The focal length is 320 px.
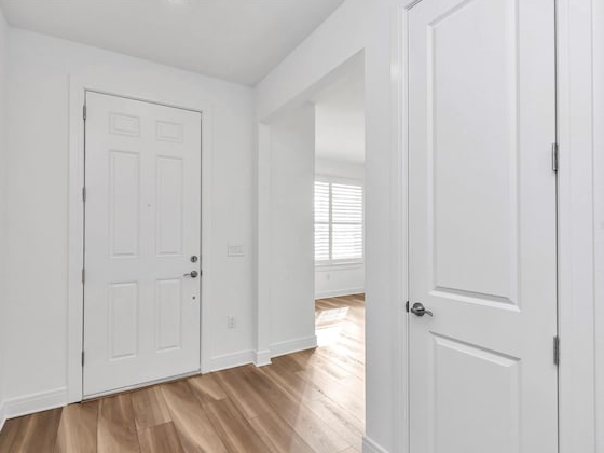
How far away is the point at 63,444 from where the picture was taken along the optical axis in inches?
74.3

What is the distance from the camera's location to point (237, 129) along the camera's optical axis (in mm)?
3123

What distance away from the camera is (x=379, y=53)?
174cm

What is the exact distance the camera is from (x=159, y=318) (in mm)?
2699

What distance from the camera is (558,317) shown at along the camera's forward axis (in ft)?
3.57

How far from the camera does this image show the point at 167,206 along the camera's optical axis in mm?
2734

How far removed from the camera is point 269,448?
1.88 metres

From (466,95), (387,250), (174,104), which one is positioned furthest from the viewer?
(174,104)

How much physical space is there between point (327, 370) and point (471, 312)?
1925mm

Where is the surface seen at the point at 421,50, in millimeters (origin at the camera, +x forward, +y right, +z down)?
(1527, 556, -826)

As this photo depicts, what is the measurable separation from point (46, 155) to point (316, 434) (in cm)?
265

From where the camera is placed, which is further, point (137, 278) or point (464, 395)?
point (137, 278)

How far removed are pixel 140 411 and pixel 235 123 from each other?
2.50m

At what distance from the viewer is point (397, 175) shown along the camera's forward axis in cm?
164

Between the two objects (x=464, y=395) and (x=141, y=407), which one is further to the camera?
(x=141, y=407)

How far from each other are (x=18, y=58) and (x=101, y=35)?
0.58 m

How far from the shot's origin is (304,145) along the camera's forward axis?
11.4 ft

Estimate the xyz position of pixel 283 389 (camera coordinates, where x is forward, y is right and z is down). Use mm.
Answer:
(2576, -153, 1298)

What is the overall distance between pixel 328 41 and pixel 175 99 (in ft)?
4.74

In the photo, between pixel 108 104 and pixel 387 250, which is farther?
pixel 108 104

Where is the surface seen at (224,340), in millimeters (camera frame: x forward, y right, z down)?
(3016, -725, 1064)

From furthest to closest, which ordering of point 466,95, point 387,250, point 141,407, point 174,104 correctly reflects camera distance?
point 174,104 > point 141,407 > point 387,250 > point 466,95

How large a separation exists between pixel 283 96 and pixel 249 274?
5.48 feet
